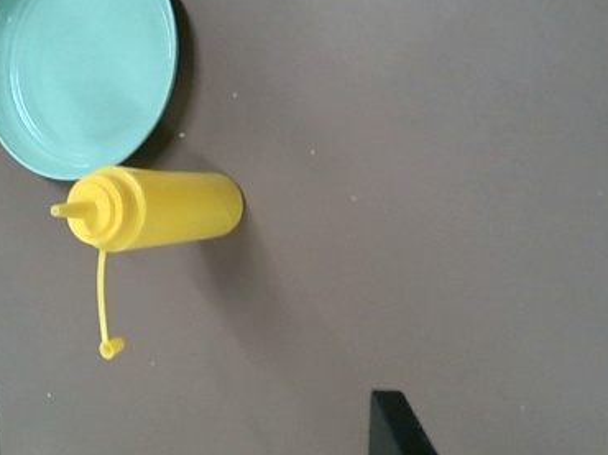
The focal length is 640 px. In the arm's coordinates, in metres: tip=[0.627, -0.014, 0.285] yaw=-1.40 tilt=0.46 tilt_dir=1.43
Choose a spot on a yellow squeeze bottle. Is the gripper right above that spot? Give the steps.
Yellow squeeze bottle: pixel (122, 209)
Going straight down, the gripper lands at: (393, 267)
Offset right in the picture ≈ -0.115 m
Offset up in the picture ≈ 0.044 m
Picture right, in the arm's axes = (cos(yaw), sin(yaw)) = (cos(-1.40), sin(-1.40)) = (0.170, -0.985)
Picture up, in the arm's axes = (-sin(yaw), cos(yaw)) = (0.985, 0.170)
Move = offset right × picture right + offset up × picture up = -0.115 × (0.170, -0.985) + 0.044 × (0.985, 0.170) = (0.024, 0.121) m
Goal = tip + move = (0.627, -0.014) + (0.024, 0.121) = (0.651, 0.107) m
Length of the move = √(0.024² + 0.121²) = 0.123 m
Lined up (within 0.02 m)? 0.123 ≥ 0.02, so no
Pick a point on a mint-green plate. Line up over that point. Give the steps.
Mint-green plate: pixel (79, 46)
Going straight down, the gripper lands at: (393, 267)
Offset right in the picture ≈ -0.255 m
Offset up in the picture ≈ 0.174 m
Picture right, in the arm's axes = (cos(yaw), sin(yaw)) = (cos(-1.40), sin(-1.40)) = (0.170, -0.985)
Picture up, in the arm's axes = (-sin(yaw), cos(yaw)) = (0.985, 0.170)
Move = offset right × picture right + offset up × picture up = -0.255 × (0.170, -0.985) + 0.174 × (0.985, 0.170) = (0.128, 0.281) m
Goal = tip + move = (0.627, -0.014) + (0.128, 0.281) = (0.755, 0.267) m
Length of the move = √(0.128² + 0.281²) = 0.309 m
Lined up before moving (within 0.02 m)? 0.309 ≥ 0.02, so no
